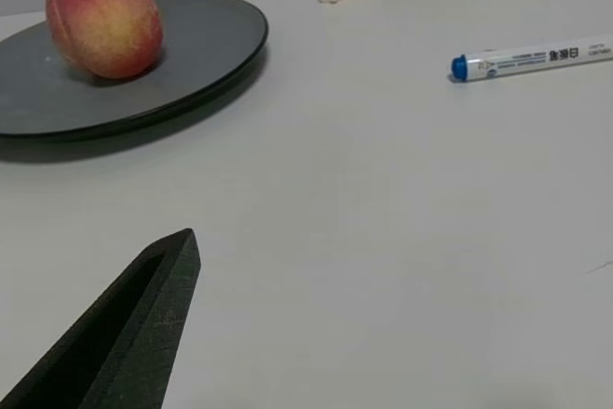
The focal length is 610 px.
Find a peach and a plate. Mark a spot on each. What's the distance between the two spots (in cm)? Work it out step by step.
Peach: at (103, 21), depth ≈ 41.0 cm
Plate: at (203, 36), depth ≈ 48.7 cm
Gap across the image ≈ 5.0 cm
Depth gap = 48.7 − 41.0 = 7.7 cm
Straight-line distance = √(gap across the image² + depth gap²) = √(5.0² + 7.7²) = 9.2 cm
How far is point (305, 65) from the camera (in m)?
0.47
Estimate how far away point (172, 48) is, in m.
0.48
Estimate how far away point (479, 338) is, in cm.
26.1
